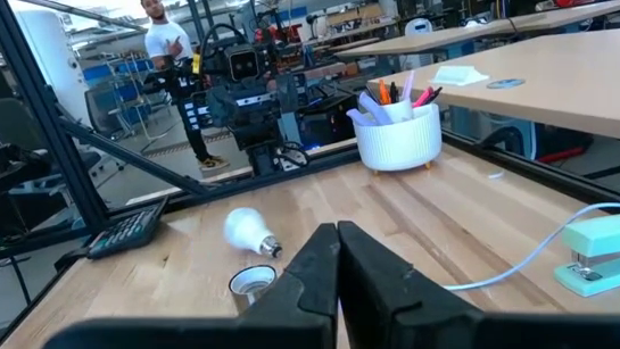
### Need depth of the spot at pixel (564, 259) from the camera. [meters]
About 0.339 m.

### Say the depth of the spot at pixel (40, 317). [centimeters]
About 46.0 cm.

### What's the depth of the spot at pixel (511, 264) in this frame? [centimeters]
About 35.0 cm.

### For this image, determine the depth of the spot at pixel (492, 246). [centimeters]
About 38.7 cm.

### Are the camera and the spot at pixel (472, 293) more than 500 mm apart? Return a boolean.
False

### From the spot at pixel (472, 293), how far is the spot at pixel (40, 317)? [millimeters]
About 522 mm.

